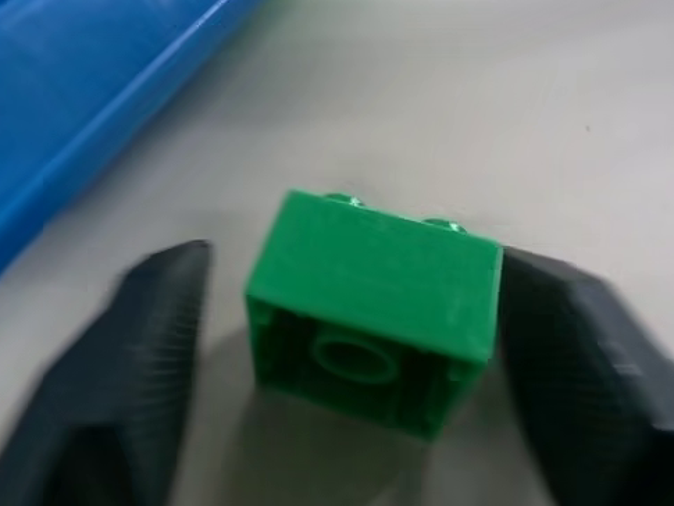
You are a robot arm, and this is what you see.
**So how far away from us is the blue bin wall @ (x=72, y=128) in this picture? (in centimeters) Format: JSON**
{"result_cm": 8.2}

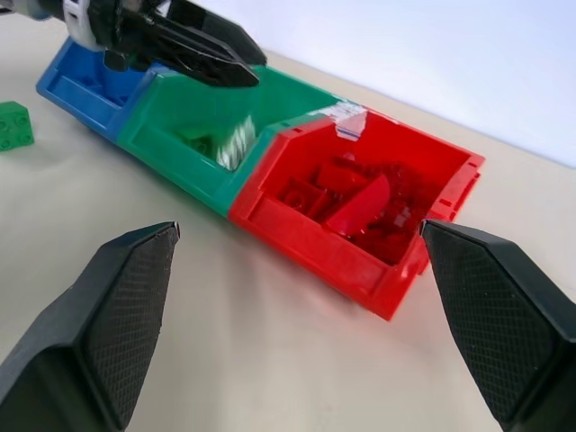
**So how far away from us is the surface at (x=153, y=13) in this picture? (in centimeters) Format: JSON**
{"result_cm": 21.4}

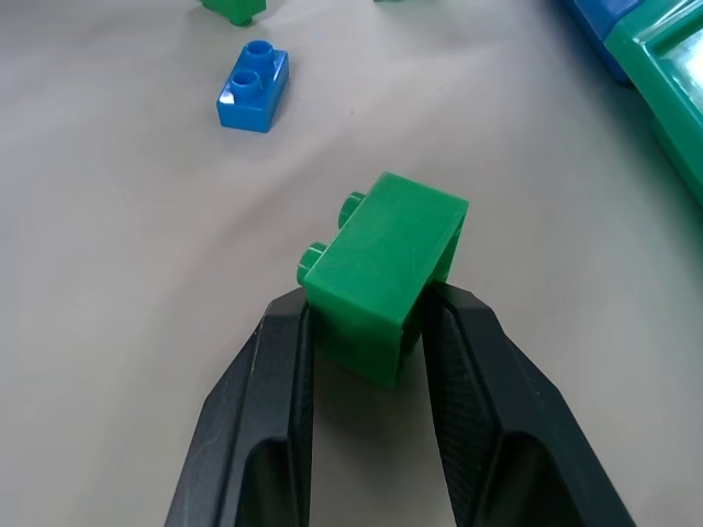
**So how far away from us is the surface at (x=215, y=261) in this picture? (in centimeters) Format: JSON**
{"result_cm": 11.6}

